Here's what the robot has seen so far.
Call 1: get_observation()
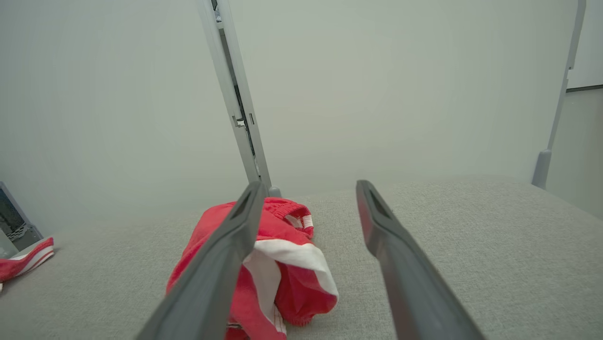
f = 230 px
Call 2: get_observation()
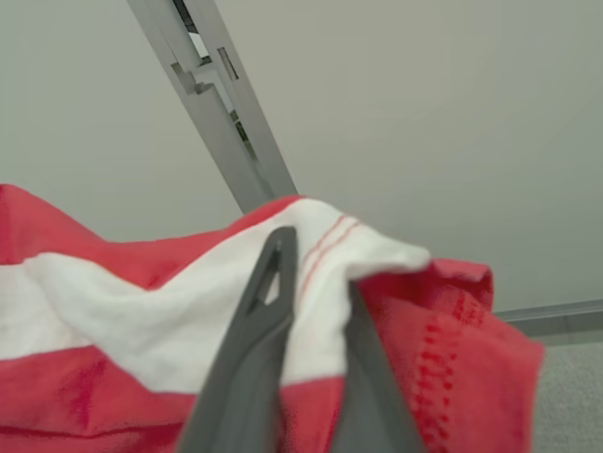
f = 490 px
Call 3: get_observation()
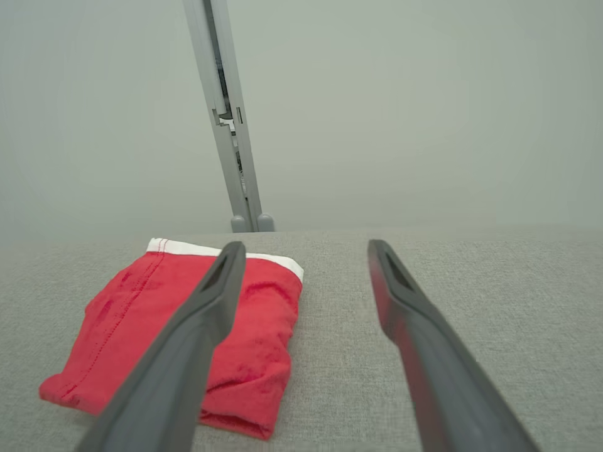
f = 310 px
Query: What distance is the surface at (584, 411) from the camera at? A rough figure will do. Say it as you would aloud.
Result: one hundred eighty-four millimetres
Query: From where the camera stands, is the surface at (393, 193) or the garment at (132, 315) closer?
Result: the garment at (132, 315)
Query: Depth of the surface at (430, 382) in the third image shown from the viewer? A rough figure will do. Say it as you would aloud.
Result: sixty-three millimetres
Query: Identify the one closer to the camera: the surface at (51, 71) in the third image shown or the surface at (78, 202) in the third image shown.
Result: the surface at (51, 71) in the third image shown
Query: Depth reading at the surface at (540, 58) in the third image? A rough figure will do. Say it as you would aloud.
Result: five hundred sixty-three millimetres
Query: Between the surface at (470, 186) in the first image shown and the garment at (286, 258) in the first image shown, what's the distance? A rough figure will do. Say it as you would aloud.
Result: three hundred eighty-one millimetres
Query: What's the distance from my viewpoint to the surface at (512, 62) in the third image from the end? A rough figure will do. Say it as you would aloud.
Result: six hundred twenty-six millimetres
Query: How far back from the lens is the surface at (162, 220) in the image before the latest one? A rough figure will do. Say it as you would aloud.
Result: six hundred four millimetres
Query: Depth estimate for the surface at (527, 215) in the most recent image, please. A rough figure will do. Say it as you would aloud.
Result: seven hundred four millimetres
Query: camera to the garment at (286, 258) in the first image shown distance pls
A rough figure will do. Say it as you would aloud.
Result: one hundred sixty-two millimetres
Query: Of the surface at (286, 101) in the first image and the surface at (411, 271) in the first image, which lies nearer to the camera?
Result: the surface at (411, 271) in the first image
